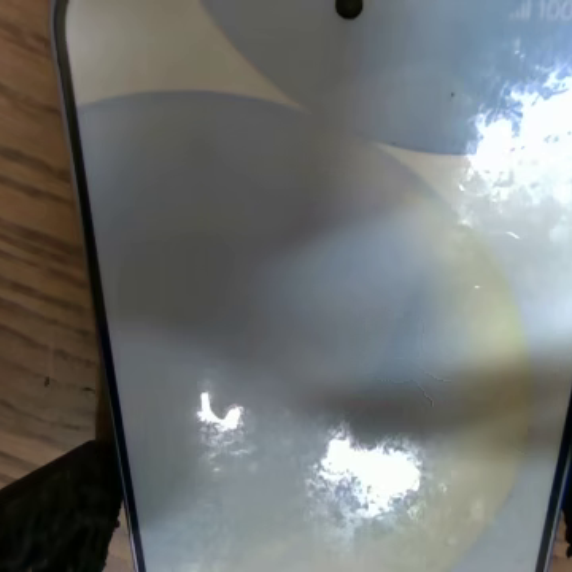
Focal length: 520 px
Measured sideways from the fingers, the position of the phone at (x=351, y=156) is 1 mm right.
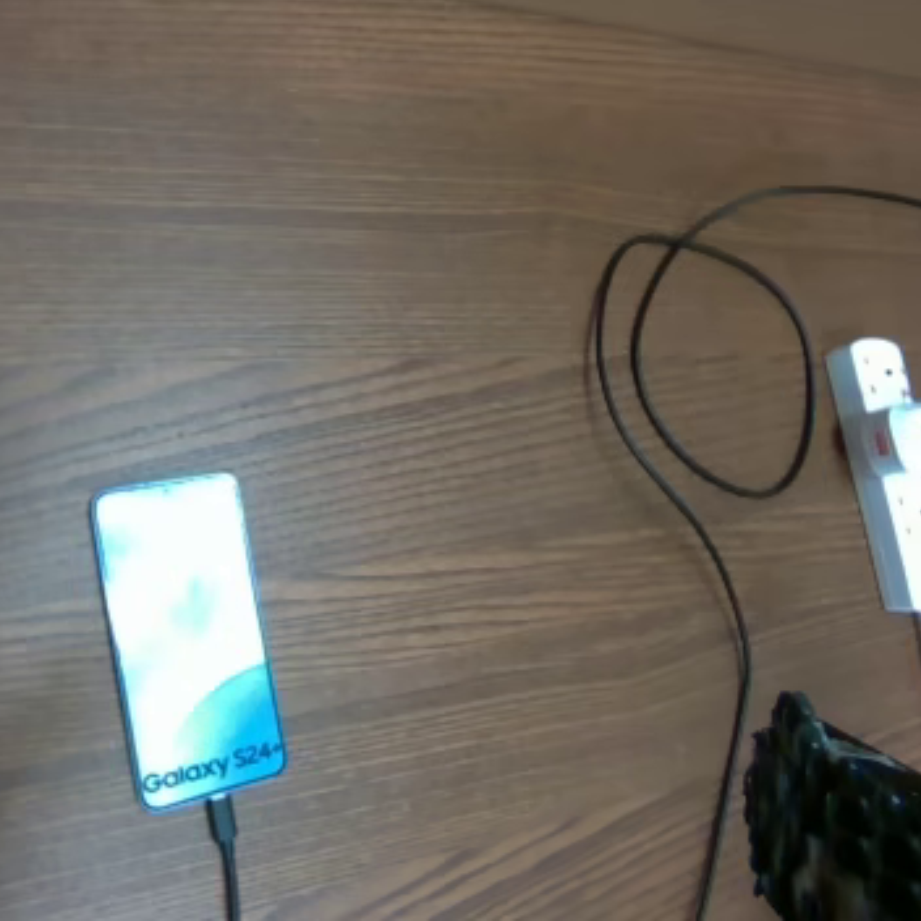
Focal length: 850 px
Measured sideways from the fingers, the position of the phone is 93 mm left.
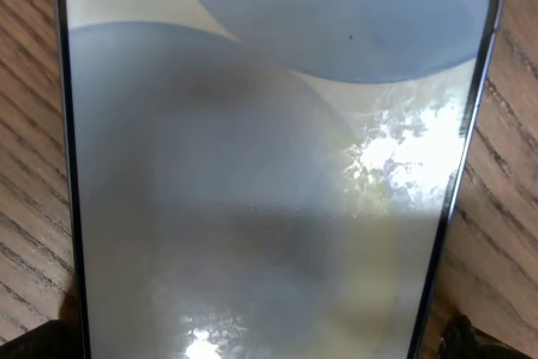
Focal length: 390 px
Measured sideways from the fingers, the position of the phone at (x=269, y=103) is 2 mm right.
